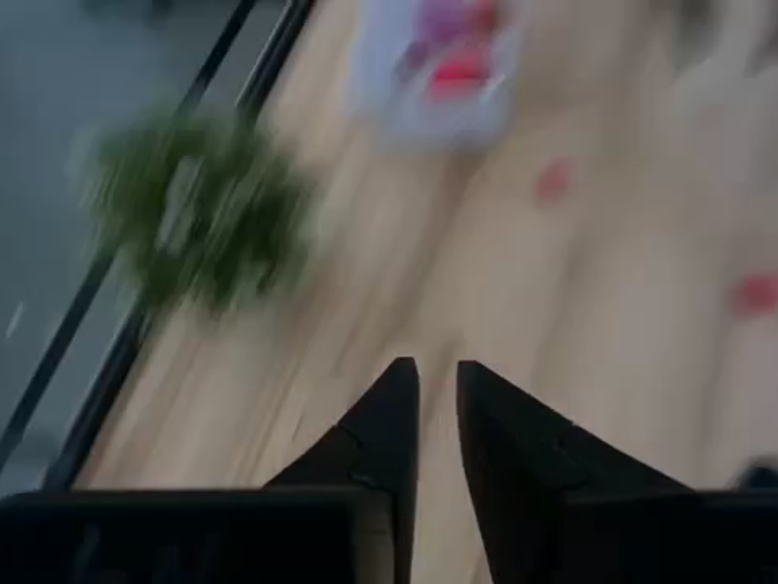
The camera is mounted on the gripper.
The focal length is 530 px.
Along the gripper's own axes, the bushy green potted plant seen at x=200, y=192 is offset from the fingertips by 14 cm left, 0 cm up and 27 cm forward.
